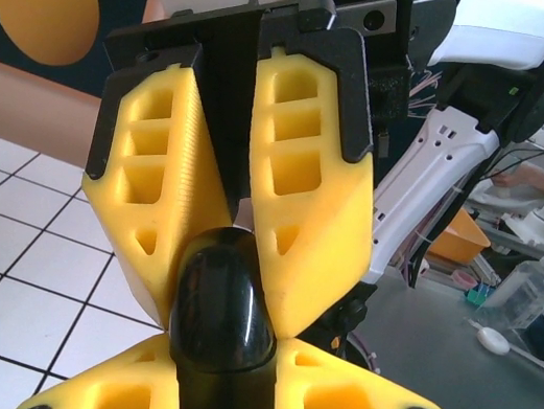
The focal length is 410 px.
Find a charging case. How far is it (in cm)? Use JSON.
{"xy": [221, 314], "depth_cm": 7.5}
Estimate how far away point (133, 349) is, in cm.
8.2
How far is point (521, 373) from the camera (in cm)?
66.4
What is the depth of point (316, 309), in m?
0.085
